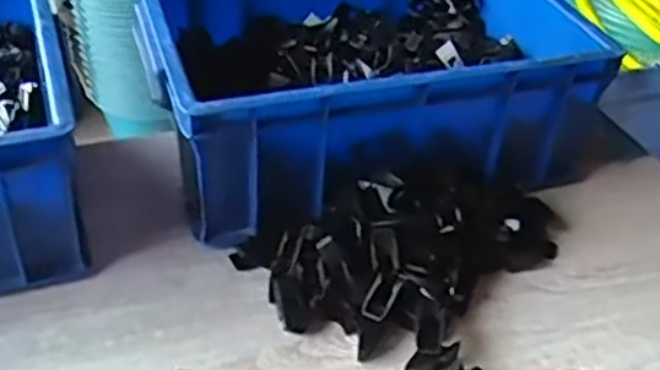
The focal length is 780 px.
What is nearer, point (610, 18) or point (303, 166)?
point (303, 166)

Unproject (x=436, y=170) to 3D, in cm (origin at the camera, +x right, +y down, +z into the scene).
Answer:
(7.8, -1.0, 56.7)

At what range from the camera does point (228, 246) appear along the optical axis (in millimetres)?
566

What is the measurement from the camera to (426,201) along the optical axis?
0.567m

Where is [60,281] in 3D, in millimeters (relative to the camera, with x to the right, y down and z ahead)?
(-183, 65, 535)

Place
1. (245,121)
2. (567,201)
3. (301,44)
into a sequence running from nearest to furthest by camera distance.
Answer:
(245,121) < (567,201) < (301,44)

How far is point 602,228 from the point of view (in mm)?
611

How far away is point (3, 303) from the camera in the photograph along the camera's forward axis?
52.3cm

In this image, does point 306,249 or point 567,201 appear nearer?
point 306,249

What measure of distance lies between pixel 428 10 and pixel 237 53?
19.5cm

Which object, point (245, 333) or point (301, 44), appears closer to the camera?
point (245, 333)

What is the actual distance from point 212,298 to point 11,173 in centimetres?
15.3

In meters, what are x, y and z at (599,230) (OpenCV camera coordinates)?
(0.213, 0.036, 0.609)

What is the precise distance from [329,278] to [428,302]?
7.2 centimetres

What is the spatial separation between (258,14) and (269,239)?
25.1 centimetres

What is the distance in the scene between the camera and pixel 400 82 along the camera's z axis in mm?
528

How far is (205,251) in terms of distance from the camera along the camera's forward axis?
0.565 m

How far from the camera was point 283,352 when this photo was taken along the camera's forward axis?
504 millimetres

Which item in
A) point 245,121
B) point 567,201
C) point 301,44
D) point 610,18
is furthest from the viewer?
point 610,18

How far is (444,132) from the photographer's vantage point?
1.871ft

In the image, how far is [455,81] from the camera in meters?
0.542

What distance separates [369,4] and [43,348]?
43.5cm

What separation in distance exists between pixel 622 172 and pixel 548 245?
129 millimetres
